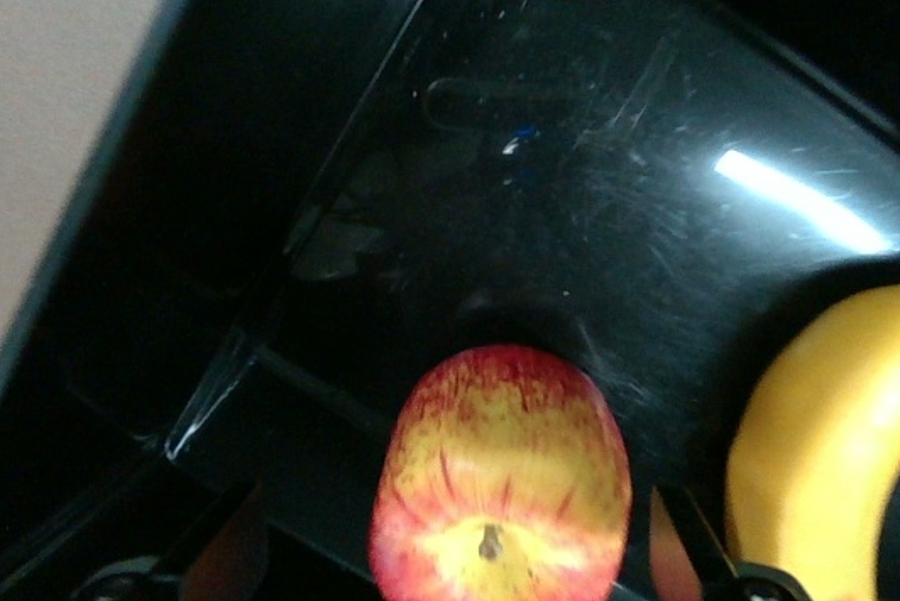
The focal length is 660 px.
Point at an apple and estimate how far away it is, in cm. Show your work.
Position in the image: (498, 505)
Opposite edges: (383, 473), (626, 533)
Size in pixels = √((626 − 383)² + (533 − 473)²) = 250 px
True size ≈ 6.0 cm
Distance = focal length × true size ÷ size in pixels = 660 × 6.0 ÷ 250 = 15.8 cm
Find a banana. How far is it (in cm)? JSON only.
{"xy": [850, 437], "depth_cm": 17.3}
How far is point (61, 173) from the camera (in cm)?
20.5
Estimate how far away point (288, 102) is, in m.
0.147
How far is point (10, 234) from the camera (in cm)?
21.1
